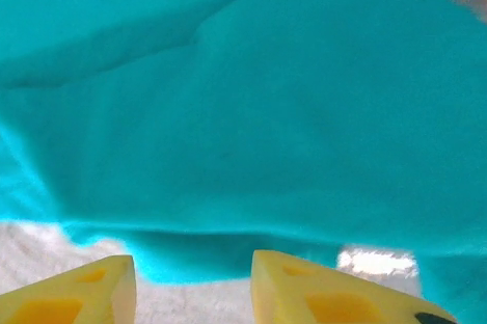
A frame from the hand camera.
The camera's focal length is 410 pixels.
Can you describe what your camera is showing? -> I see a teal cloth spread over a pale surface, with my two yellow gripper fingers at the bottom edge of the view.
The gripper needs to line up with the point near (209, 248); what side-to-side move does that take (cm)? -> 0.9 to the right
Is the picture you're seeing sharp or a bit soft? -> It looks a bit soft, with little fine detail visible.
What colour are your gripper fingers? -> My gripper fingers are yellow.
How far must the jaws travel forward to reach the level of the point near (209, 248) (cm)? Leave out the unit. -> 8.9
